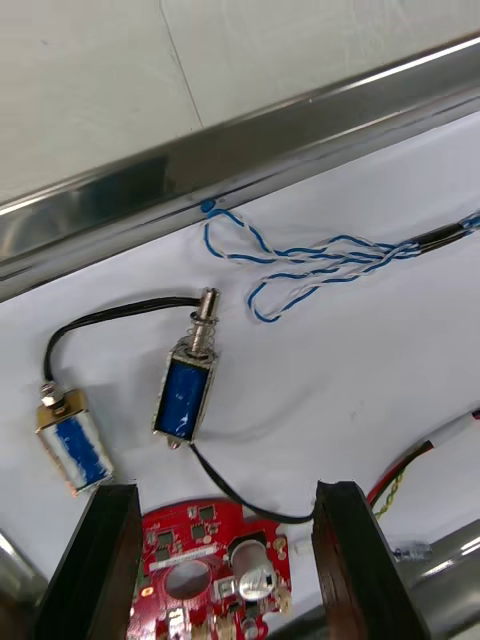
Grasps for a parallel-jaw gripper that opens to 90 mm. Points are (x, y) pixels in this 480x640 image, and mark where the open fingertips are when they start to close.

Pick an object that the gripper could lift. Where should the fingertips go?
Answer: [[19, 447], [131, 402]]

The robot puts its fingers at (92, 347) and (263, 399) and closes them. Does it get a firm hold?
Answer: Yes

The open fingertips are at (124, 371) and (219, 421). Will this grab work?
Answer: Yes

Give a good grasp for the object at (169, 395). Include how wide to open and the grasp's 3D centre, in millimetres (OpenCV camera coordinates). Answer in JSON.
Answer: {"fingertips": [[131, 353], [240, 380]], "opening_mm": 40, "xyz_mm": [-14, 20, 136]}

